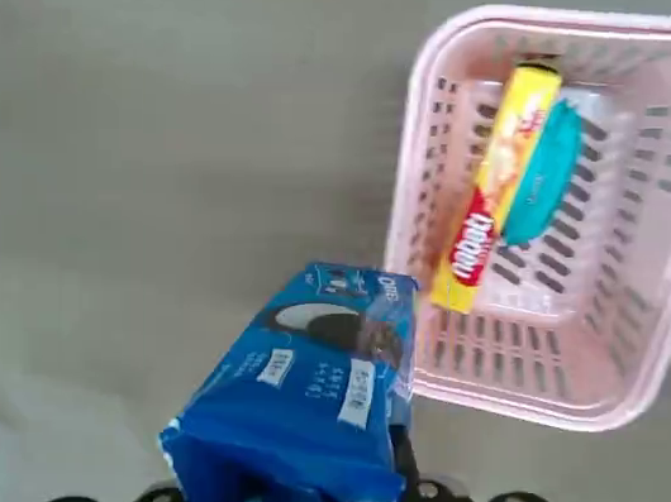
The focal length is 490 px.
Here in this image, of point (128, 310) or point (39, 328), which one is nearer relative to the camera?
point (128, 310)

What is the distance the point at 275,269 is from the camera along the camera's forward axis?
555mm

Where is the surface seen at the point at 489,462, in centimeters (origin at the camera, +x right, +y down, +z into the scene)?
(17.5, 24.1, 54.1)

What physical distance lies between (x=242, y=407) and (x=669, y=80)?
0.375 metres

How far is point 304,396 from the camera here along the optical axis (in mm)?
131

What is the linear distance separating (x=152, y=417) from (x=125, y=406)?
0.141ft

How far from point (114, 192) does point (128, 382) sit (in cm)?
25.9

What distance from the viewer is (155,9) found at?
0.514 m

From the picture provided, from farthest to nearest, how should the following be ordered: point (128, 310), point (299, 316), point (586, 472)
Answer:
1. point (128, 310)
2. point (586, 472)
3. point (299, 316)

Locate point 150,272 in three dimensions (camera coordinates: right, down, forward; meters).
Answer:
(-0.226, 0.027, 0.603)

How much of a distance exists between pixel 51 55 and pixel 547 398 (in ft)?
2.021

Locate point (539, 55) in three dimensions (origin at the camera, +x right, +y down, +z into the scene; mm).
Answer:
(147, -141, 353)

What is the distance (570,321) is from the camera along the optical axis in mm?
468

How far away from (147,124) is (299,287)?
1.366ft

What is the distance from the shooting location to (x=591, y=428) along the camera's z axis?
0.344 metres

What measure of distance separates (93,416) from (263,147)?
47.6cm

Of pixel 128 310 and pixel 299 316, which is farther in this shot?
pixel 128 310

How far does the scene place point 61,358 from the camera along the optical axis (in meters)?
0.684

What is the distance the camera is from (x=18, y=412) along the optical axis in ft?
2.424

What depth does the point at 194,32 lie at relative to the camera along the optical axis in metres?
0.509

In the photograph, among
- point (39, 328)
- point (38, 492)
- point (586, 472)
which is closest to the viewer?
point (586, 472)

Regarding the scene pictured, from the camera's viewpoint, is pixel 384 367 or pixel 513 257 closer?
pixel 384 367

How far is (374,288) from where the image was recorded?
0.227 meters
